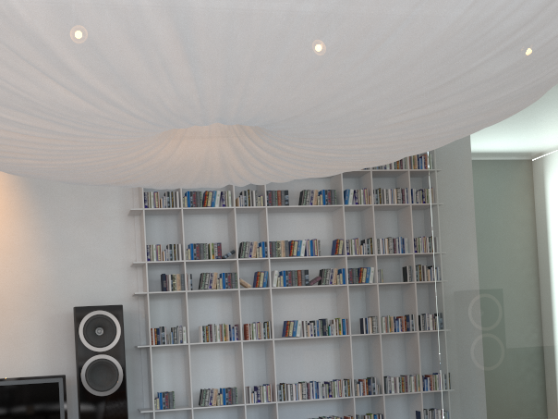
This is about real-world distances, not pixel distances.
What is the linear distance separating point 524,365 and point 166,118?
1.76 meters

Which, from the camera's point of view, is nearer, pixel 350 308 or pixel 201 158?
pixel 201 158

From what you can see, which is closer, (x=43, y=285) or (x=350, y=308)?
(x=43, y=285)

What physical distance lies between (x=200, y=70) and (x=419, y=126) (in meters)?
0.51

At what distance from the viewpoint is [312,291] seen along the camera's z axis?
547 cm

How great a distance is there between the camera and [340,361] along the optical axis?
5.43 m

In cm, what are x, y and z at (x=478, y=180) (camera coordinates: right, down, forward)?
(71, -10, 298)

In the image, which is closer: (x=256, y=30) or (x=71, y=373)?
(x=256, y=30)

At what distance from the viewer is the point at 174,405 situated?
16.1 ft

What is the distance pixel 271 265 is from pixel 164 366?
3.18ft

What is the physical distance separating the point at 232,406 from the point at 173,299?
31.4 inches

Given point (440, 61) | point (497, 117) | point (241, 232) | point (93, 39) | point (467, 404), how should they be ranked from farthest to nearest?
1. point (241, 232)
2. point (467, 404)
3. point (497, 117)
4. point (440, 61)
5. point (93, 39)

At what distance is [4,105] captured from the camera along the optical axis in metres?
1.29

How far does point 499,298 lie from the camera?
9.24 feet

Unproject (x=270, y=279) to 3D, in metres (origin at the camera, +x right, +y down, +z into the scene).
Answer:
(-0.06, 0.44, 5.17)

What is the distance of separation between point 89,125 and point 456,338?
211 cm

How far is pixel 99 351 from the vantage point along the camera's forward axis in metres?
4.73

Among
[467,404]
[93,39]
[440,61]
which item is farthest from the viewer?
[467,404]

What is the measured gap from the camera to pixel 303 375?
5354 mm

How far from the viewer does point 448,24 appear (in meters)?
1.17

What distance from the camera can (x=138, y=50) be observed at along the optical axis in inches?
44.4

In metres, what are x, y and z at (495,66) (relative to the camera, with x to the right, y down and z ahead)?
(0.34, -0.22, 1.34)

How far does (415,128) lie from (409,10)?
1.43 ft
